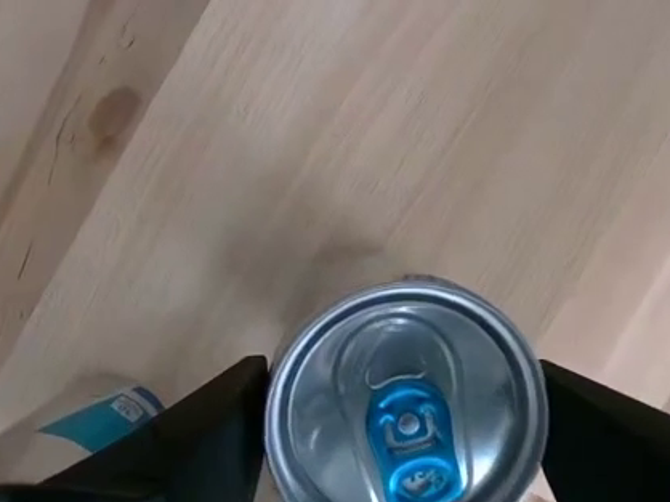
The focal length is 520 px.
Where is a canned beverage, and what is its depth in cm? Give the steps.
Position in the image: (406, 411)
Edges: (277, 485), (535, 356)
Apparent size = √((535 − 277)² + (485 − 356)²) = 288 px
True size ≈ 5.1 cm
Distance = focal length × true size / apparent size = 520 × 5.1 / 288 = 9.2 cm
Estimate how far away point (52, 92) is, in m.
0.25
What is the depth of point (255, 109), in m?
0.21
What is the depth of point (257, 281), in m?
0.22
